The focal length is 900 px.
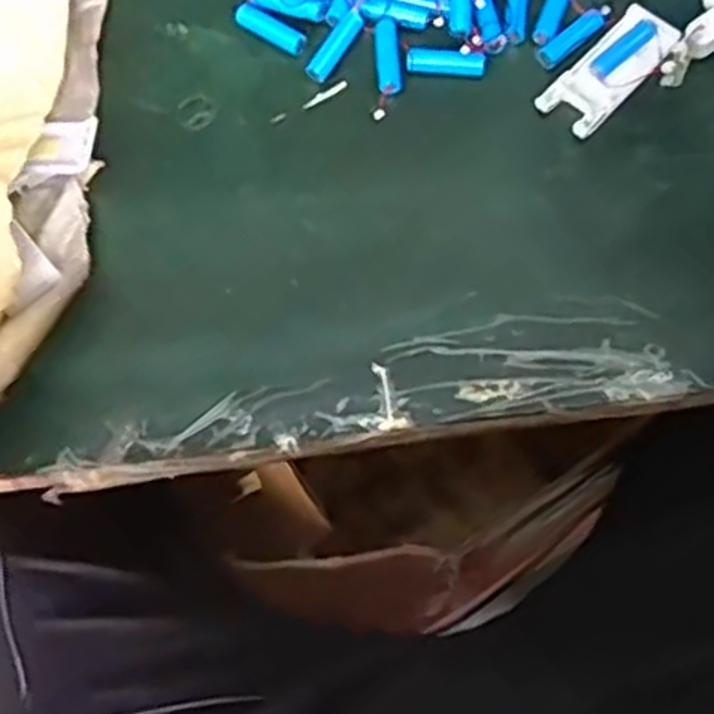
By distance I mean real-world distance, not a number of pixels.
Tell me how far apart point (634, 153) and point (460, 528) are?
73.5 centimetres

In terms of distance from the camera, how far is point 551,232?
0.535m

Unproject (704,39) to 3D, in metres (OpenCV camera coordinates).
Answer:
(0.226, -0.206, 0.572)

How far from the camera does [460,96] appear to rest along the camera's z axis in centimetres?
56.9

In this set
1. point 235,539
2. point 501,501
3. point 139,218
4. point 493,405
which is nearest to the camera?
point 493,405

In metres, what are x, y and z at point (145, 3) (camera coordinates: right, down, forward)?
(-0.144, -0.241, 0.611)

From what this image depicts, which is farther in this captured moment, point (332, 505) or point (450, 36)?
point (332, 505)

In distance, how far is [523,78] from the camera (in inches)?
22.74

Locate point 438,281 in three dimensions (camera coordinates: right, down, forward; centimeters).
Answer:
(4.8, -4.5, 53.0)

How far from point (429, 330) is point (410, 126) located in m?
0.139

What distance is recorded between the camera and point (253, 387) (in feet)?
1.679

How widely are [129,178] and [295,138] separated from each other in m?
0.106

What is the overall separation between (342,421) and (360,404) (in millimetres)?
14

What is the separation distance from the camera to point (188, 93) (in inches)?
23.19

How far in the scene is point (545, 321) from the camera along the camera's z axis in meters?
0.519

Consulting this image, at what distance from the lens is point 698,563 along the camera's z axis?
0.748m

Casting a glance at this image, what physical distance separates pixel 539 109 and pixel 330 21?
152mm

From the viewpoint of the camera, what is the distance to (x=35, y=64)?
21.40 inches

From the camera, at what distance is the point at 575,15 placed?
58.1 centimetres

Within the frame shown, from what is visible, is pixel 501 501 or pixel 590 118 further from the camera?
pixel 501 501

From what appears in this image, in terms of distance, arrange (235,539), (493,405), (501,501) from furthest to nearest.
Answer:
1. (501,501)
2. (235,539)
3. (493,405)

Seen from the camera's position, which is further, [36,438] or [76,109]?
[76,109]

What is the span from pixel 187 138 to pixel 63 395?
181mm
